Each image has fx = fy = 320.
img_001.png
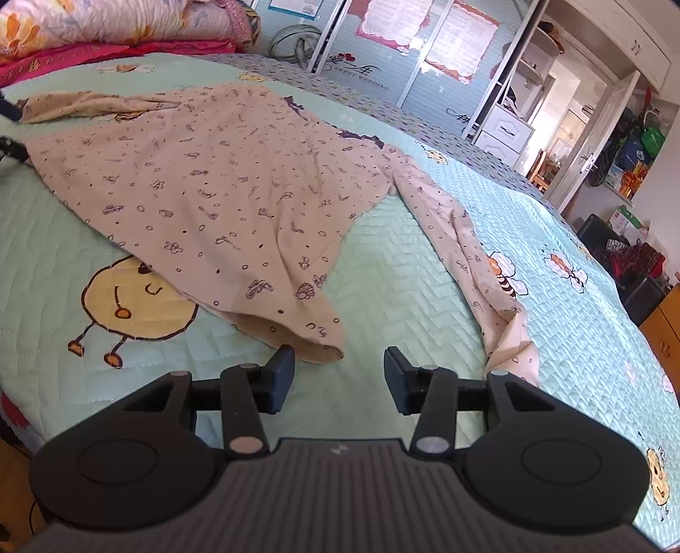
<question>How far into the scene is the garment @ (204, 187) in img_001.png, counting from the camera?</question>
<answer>~25.4 cm</answer>
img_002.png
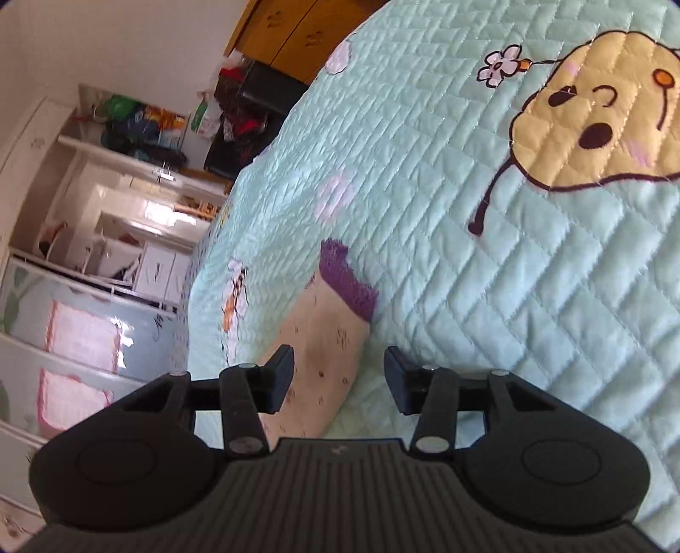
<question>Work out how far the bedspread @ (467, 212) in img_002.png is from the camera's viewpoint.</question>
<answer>~11.3 cm</answer>
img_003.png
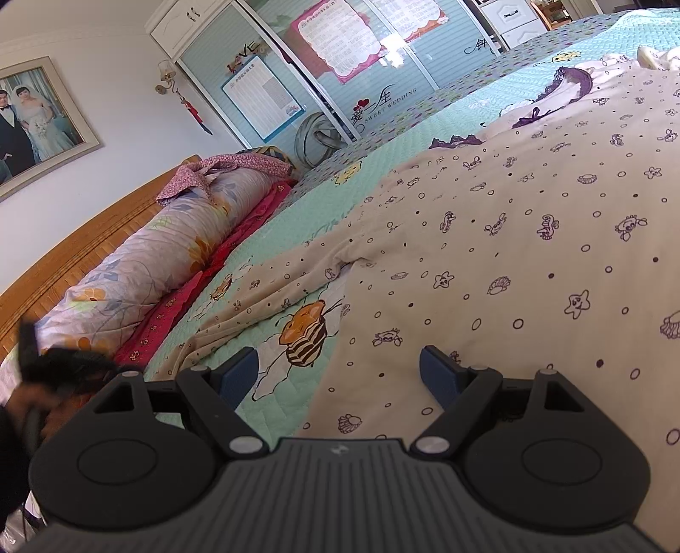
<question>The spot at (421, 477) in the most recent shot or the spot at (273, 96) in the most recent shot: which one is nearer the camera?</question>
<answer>the spot at (421, 477) in the most recent shot</answer>
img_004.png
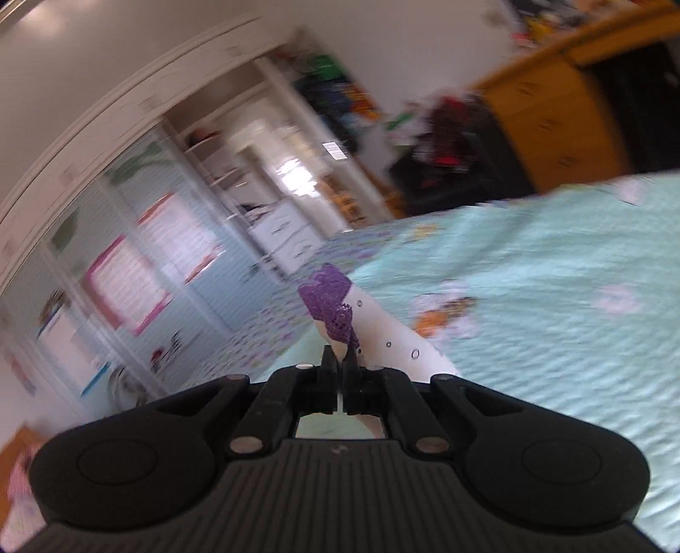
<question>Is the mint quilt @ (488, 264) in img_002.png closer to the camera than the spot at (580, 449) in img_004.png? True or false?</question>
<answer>false</answer>
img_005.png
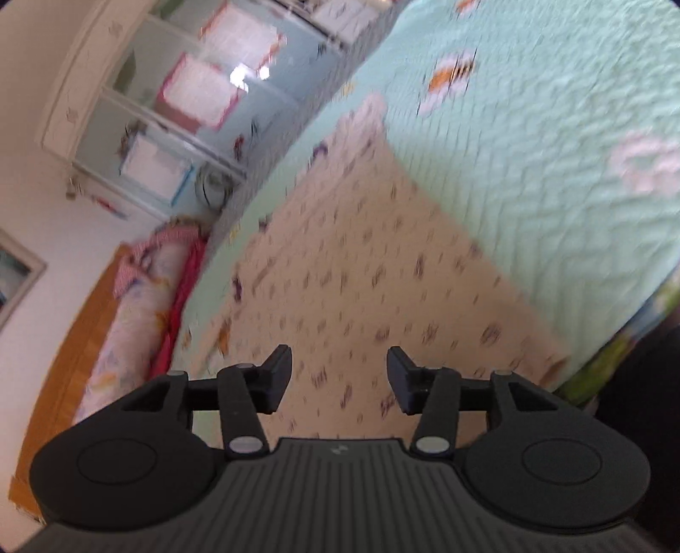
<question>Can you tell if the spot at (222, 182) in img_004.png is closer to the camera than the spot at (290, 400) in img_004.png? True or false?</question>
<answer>false</answer>
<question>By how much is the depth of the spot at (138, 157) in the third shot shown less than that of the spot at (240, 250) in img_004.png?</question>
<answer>80.0 cm</answer>
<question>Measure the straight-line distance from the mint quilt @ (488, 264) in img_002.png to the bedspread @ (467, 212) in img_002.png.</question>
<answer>~2.4 cm</answer>
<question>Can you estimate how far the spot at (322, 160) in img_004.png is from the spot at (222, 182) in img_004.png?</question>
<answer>~100.6 cm</answer>
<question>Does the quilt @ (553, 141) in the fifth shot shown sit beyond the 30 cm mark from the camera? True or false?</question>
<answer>false</answer>
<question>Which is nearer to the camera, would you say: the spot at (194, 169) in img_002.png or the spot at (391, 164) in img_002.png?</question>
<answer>the spot at (391, 164) in img_002.png</answer>
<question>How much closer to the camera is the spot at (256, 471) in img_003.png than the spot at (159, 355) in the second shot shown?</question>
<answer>193.9 cm</answer>
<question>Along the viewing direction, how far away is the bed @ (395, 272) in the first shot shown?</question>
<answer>~28.0 cm</answer>
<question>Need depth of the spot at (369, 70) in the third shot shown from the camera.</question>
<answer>~186.7 cm</answer>
